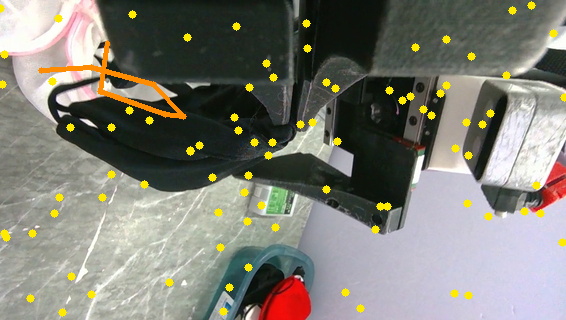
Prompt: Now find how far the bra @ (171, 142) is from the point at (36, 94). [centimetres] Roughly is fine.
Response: 23

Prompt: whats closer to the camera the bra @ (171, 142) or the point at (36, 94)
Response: bra @ (171, 142)

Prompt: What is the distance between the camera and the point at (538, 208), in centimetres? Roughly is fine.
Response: 13

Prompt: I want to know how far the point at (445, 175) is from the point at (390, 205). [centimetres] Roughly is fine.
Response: 54

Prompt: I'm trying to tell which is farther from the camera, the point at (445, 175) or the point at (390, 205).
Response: point at (445, 175)

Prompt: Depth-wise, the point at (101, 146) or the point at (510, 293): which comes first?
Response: point at (101, 146)

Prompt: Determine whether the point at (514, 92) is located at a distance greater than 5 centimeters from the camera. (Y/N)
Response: Y

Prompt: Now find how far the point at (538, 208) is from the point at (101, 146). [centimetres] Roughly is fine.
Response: 23

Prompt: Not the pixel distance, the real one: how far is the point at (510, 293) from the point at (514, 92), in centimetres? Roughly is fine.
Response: 59

